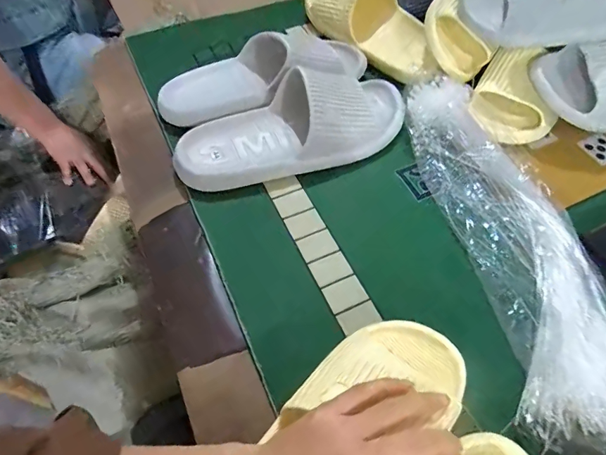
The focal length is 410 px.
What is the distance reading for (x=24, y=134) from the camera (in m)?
0.858

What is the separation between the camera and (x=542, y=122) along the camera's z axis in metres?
0.505

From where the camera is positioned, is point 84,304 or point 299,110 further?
point 84,304

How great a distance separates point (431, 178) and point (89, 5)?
959 millimetres

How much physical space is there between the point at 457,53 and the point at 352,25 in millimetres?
158

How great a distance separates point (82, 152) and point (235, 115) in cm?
57.6

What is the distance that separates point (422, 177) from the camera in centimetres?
48.7

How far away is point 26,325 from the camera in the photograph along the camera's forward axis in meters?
0.489

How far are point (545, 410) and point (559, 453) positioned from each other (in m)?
0.030

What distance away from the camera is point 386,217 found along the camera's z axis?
1.492 feet

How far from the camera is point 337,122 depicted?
18.70 inches

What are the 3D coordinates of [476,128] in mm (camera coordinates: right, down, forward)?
(200, -114, 470)

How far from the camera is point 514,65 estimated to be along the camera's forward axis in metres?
0.521

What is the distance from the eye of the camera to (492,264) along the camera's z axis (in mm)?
413

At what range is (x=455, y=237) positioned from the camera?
1.430 feet

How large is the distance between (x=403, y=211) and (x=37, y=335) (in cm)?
46.2

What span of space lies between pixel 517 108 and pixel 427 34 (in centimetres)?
15.5

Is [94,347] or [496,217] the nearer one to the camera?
[496,217]

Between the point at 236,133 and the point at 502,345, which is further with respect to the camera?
the point at 236,133

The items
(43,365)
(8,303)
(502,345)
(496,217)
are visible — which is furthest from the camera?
(43,365)

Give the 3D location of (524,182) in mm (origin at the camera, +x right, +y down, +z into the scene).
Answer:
(247, -50, 456)

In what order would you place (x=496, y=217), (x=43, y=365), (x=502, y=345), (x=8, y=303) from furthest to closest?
(x=43, y=365), (x=8, y=303), (x=496, y=217), (x=502, y=345)

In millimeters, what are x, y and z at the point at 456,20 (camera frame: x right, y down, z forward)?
(202, -272, 536)
